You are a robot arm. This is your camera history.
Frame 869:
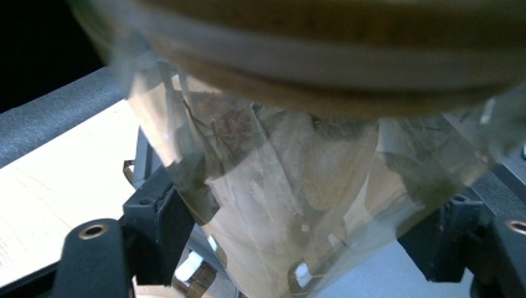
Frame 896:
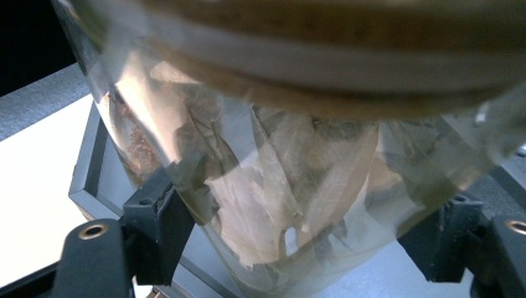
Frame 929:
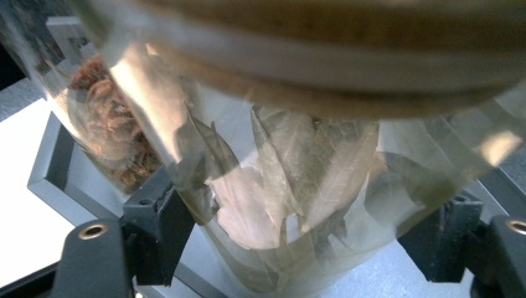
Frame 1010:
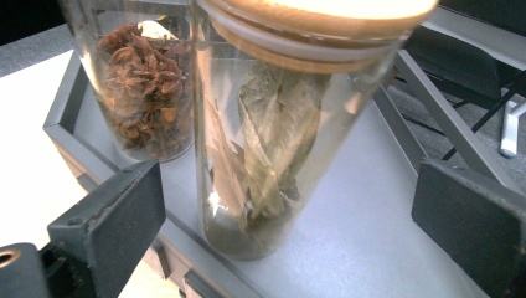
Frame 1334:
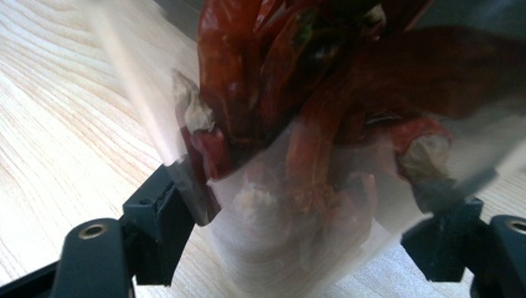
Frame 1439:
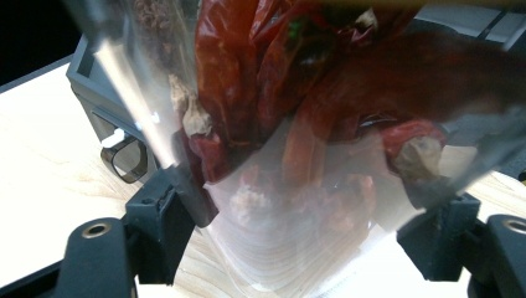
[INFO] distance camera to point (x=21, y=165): 36.3 centimeters
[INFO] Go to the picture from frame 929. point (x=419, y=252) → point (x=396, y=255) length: 9.4 centimeters
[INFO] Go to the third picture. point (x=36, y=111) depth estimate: 38.4 centimeters
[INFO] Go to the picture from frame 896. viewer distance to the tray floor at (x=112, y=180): 21.3 centimeters
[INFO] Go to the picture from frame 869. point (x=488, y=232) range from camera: 6.7 centimeters
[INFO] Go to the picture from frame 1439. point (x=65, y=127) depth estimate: 41.3 centimeters
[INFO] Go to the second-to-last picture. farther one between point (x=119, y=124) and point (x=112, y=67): Point (x=112, y=67)
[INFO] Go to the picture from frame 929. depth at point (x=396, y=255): 16.3 centimeters
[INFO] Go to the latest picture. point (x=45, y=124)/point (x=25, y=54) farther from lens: Point (x=25, y=54)
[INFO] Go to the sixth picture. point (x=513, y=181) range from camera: 38.9 centimeters
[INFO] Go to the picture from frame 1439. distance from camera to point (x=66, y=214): 32.4 centimeters
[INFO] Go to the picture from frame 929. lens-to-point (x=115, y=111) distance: 12.3 centimeters
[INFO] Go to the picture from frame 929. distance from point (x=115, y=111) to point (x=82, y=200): 8.1 centimeters
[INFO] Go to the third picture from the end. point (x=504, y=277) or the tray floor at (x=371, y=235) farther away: The tray floor at (x=371, y=235)
